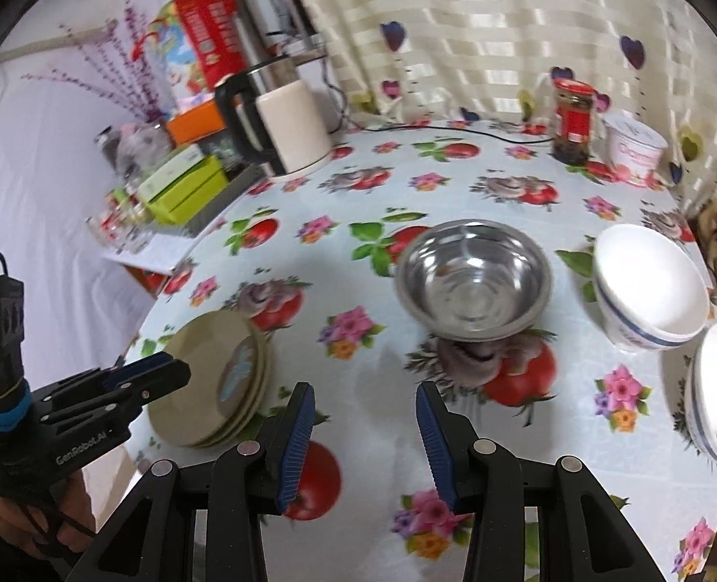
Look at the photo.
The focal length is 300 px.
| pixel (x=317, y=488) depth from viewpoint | 185 mm. |
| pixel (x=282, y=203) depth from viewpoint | 474 mm. |
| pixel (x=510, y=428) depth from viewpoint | 174 mm. |
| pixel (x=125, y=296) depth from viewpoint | 932 mm. |
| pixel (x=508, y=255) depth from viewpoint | 240 mm. |
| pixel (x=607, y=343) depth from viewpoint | 183 mm. |
